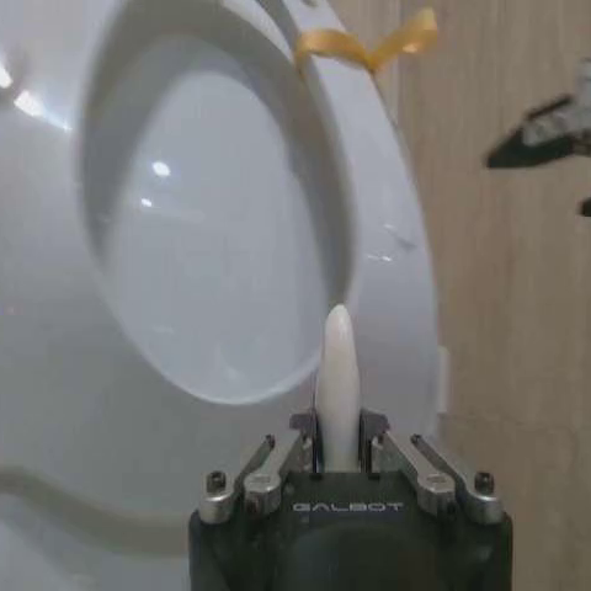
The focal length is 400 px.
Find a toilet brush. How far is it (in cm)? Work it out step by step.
Pixel: (337, 381)
Edges: (315, 388), (360, 388)
Size in pixels = 360 - 315 = 45 px
Actual size ≈ 2.1 cm
Distance = focal length × actual size / size in pixels = 400 × 2.1 / 45 = 18.7 cm
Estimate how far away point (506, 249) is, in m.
0.635
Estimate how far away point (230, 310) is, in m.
0.342
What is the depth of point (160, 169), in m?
0.332
